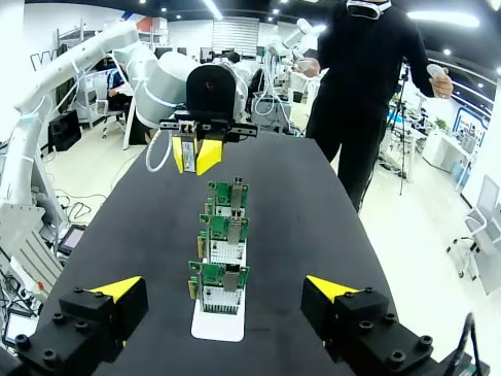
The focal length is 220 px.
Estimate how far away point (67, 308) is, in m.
0.059
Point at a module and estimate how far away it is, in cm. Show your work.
Pixel: (217, 285)
Endpoints: (188, 286), (243, 290)
Span in pixels = sqrt((243 - 188)^2 + (290 - 286)^2) = 55 px
Real span: about 6.6 cm
Distance = focal length * real span / span in pixels = 220 * 6.6 / 55 = 26.4 cm
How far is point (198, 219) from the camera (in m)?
0.482
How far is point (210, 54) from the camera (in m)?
2.434
